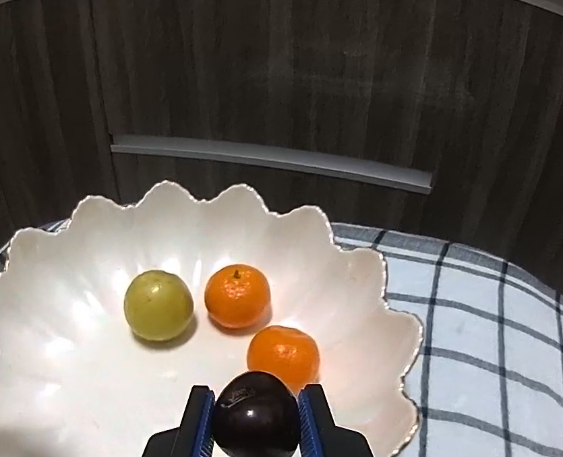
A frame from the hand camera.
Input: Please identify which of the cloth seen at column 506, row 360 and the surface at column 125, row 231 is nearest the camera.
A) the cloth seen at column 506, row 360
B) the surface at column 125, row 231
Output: A) the cloth seen at column 506, row 360
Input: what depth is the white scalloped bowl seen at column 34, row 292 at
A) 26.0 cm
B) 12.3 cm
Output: A) 26.0 cm
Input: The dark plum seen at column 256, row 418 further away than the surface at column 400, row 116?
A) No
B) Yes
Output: A) No
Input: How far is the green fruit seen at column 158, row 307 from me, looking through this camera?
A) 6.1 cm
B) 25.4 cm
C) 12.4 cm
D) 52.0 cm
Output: B) 25.4 cm
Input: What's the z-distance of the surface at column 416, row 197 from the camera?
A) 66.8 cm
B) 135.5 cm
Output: A) 66.8 cm
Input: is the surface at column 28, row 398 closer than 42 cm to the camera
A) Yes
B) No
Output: A) Yes
